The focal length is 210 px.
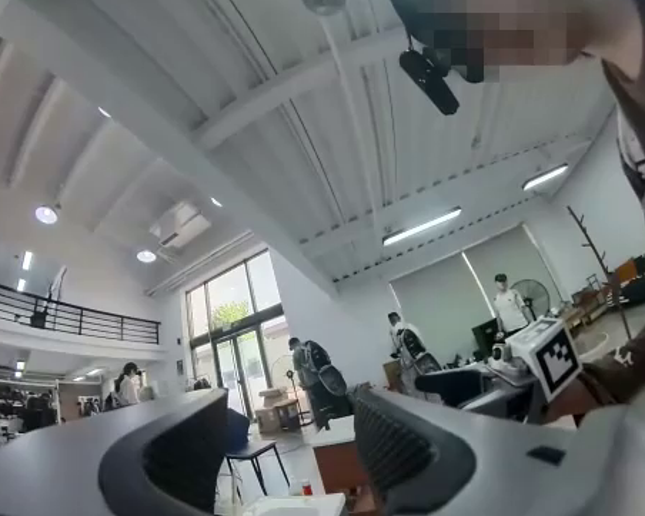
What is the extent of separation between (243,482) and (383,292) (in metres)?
3.954

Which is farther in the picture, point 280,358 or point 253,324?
point 253,324

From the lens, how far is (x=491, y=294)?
3951 mm

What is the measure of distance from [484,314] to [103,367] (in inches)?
389.90

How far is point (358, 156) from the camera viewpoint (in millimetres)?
2000

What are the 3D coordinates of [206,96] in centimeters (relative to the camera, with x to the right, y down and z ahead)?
(-68.5, -105.7, 110.3)

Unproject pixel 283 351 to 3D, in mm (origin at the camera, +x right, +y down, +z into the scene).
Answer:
(-871, 2142, 4571)

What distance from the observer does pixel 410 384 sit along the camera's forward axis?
9.815 ft

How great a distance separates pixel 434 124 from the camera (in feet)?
6.176

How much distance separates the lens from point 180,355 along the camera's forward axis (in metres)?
4.981

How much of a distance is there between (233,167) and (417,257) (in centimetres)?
402.7

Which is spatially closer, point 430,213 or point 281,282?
point 430,213

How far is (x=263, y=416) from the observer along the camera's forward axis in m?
3.421

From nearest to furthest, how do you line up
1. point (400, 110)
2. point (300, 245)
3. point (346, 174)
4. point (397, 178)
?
1. point (400, 110)
2. point (346, 174)
3. point (397, 178)
4. point (300, 245)

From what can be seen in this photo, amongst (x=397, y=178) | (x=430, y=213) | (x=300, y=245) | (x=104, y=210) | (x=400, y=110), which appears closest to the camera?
(x=400, y=110)

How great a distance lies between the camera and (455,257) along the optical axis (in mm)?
4416

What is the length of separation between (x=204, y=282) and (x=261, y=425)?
4.458 m

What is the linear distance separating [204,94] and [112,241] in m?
6.682

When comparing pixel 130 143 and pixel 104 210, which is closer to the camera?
pixel 130 143

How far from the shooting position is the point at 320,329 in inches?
172.40

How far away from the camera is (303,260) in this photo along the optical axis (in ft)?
9.378

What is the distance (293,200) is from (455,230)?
12.479ft

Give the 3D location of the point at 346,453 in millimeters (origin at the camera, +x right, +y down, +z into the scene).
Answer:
(203, 1289, 1097)
